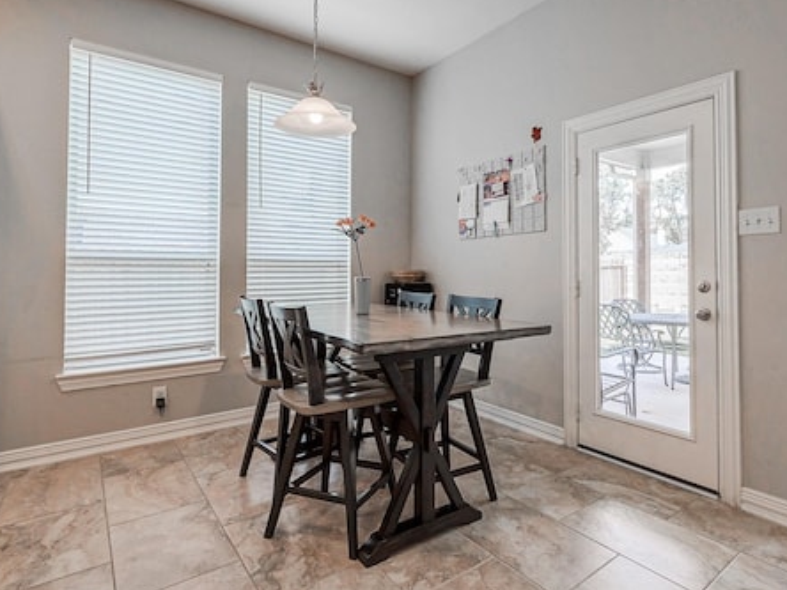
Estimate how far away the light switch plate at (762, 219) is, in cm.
237.1
